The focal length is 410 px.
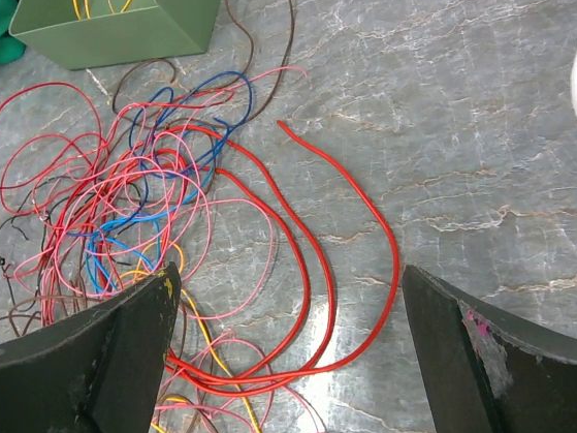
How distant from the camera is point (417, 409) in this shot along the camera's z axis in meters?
0.208

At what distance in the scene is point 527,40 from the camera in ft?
0.784

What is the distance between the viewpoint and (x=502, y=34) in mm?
247

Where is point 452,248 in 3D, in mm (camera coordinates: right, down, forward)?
(92, 18, 223)

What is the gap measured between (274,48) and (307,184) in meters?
0.125

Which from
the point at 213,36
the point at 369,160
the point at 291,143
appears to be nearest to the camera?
the point at 369,160

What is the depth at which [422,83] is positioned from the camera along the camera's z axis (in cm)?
26.0

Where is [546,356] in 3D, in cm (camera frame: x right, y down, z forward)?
(4.5, 2.4, 6.8)

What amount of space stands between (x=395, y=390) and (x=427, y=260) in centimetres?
7.3

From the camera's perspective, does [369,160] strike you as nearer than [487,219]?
No

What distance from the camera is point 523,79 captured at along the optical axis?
234mm

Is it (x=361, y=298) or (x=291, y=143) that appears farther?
(x=291, y=143)

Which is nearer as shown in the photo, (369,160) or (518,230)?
(518,230)

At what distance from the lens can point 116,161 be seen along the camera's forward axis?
362 millimetres

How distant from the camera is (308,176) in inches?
10.86

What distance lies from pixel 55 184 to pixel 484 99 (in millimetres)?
375

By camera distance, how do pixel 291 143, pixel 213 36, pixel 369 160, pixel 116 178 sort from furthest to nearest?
pixel 213 36 → pixel 116 178 → pixel 291 143 → pixel 369 160

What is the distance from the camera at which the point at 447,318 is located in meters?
0.107

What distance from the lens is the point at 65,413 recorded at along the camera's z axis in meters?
0.076

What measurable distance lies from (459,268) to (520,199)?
1.94 inches

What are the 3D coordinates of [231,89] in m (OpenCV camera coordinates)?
(-0.046, -0.103, 0.329)

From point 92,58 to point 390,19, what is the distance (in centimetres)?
28.8
